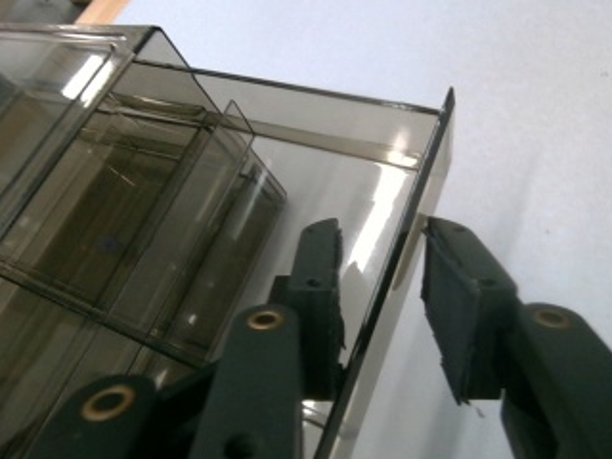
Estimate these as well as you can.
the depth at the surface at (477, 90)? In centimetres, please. Relative to the camera, the surface at (477, 90) sits at a depth of 20.4cm.
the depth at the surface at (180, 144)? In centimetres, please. Relative to the camera, the surface at (180, 144) sits at a depth of 14.5cm.
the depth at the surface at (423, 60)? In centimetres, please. Relative to the camera, the surface at (423, 60) sits at a depth of 22.5cm.
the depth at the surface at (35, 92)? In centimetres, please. Relative to the camera, the surface at (35, 92) sits at a depth of 13.2cm.
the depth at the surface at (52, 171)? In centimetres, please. Relative to the camera, the surface at (52, 171) sits at a depth of 9.6cm.
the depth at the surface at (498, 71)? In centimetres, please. Relative to the camera, the surface at (498, 71) sits at a depth of 20.5cm.
